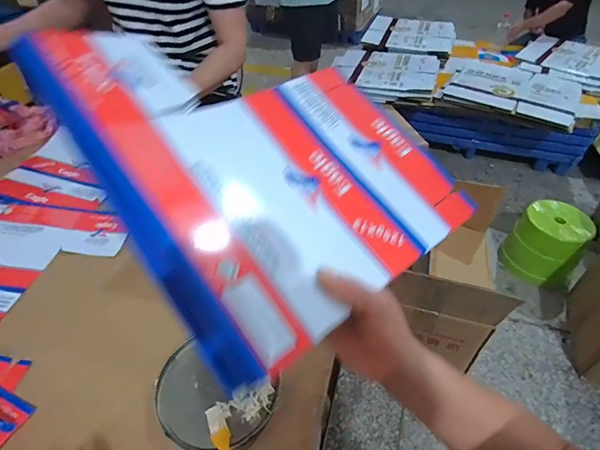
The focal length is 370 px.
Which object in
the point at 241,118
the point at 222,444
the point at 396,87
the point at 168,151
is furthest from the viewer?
the point at 396,87

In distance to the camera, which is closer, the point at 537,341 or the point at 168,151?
the point at 168,151

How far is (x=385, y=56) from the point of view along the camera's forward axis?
2114 mm

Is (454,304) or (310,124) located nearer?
(310,124)

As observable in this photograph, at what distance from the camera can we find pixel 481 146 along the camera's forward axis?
83.01 inches

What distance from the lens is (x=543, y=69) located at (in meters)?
2.01

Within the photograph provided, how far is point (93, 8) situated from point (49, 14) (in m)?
0.15

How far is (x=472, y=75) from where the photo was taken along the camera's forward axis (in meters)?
2.01

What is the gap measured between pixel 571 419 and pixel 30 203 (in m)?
1.62

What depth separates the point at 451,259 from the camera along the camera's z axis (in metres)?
1.13

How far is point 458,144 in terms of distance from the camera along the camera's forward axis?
215.7 cm

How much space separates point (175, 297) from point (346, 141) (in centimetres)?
23.4

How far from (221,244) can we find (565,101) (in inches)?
87.38

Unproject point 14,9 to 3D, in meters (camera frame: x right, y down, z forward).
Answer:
(-1.496, -1.134, 1.962)

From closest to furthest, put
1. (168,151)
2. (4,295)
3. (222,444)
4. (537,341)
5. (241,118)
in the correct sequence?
(168,151) < (241,118) < (222,444) < (4,295) < (537,341)

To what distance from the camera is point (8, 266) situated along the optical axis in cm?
68.0

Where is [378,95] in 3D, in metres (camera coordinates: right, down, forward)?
(0.391, -0.645, 1.804)

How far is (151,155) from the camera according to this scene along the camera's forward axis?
0.29 meters

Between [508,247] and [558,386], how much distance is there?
586 millimetres

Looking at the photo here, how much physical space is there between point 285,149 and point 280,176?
0.03 m

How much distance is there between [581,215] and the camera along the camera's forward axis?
1460 mm

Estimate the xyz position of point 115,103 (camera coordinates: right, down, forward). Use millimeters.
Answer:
(-153, -101, 309)
